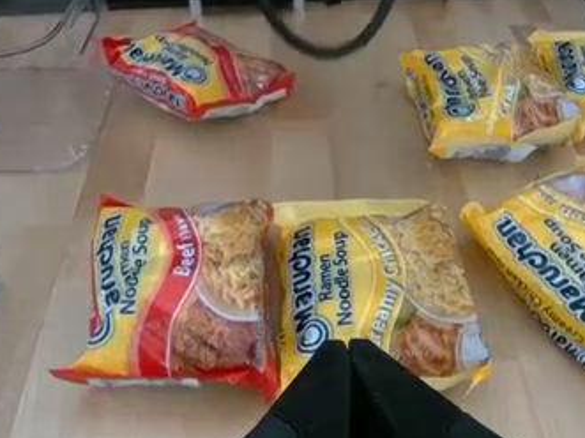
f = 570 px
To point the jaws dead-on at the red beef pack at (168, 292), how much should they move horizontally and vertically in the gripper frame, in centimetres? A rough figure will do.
Move 7cm left and 6cm down.

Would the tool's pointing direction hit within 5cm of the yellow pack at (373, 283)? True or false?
False

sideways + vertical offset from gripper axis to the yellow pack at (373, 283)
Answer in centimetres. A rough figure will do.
Move the gripper 3cm right and 6cm down.

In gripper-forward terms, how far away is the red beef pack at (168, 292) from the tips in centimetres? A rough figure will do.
About 18cm, forward only.

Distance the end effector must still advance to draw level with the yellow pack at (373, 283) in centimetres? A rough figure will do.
Approx. 19cm.

